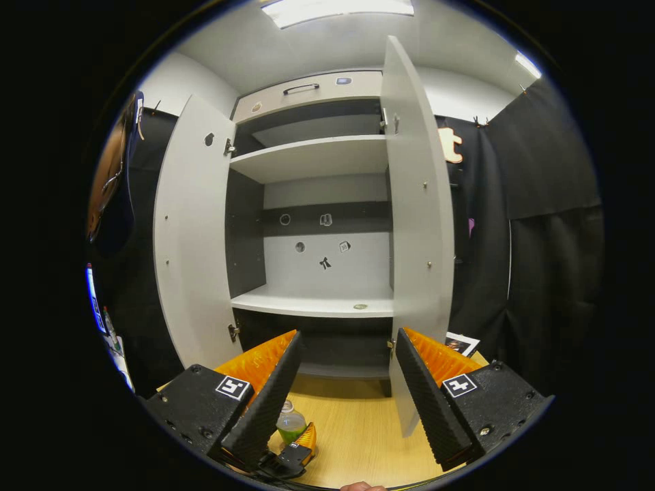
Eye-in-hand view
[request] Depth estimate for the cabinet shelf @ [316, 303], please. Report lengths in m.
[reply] 0.538 m
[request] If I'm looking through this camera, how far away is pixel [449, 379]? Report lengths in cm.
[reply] 5.9 cm
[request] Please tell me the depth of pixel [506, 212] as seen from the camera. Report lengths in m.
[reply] 0.777 m
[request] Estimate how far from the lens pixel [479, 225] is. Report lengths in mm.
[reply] 834 mm
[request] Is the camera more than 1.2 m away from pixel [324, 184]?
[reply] No
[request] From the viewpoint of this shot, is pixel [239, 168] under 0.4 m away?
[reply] No
